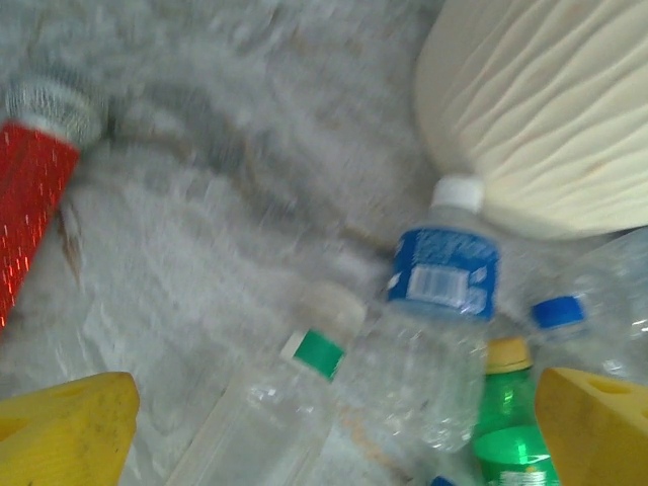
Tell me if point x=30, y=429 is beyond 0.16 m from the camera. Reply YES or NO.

NO.

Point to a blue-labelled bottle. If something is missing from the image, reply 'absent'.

x=441, y=272

